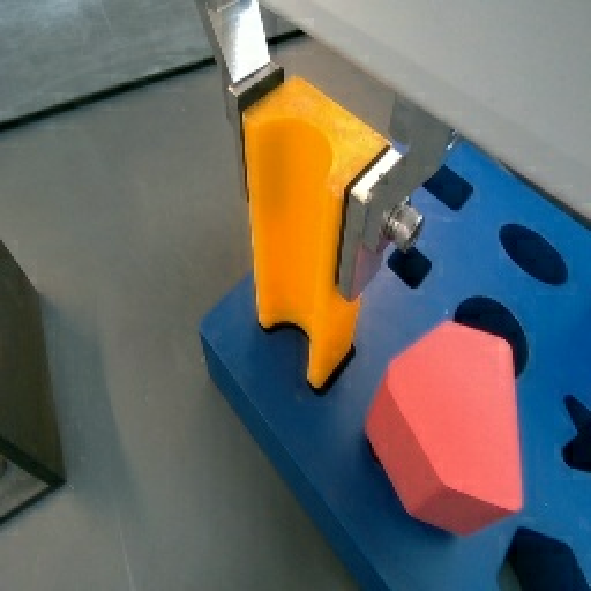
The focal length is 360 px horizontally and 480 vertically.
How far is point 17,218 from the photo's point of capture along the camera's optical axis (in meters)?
0.300

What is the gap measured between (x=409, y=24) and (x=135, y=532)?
0.223 metres

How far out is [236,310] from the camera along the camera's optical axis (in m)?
0.210

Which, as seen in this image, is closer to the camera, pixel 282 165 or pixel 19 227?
pixel 282 165

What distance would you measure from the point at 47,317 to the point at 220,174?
0.539 feet

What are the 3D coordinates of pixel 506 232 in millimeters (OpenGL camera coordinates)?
(153, 34, -252)

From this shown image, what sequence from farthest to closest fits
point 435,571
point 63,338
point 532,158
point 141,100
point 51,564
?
1. point 141,100
2. point 63,338
3. point 51,564
4. point 435,571
5. point 532,158

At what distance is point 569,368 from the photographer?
20.1cm

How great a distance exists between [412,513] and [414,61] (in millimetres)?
137

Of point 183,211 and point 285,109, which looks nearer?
point 285,109

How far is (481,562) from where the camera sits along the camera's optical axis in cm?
15.8

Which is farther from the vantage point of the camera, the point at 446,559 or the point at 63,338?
the point at 63,338

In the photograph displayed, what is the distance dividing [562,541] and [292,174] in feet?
0.567

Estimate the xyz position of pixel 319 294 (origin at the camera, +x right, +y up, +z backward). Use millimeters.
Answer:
(12, 0, -145)

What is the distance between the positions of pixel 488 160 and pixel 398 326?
0.145m

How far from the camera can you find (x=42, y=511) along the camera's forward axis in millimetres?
206

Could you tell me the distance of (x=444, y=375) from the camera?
14.1 centimetres

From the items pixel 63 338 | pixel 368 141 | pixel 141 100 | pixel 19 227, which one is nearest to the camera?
pixel 368 141

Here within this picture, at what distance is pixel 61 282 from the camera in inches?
10.79

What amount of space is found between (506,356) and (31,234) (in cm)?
33.9

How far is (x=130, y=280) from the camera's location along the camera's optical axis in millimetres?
277

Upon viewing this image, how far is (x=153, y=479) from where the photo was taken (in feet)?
0.708

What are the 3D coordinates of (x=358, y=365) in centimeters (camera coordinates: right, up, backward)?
(3.8, -2.9, -19.7)
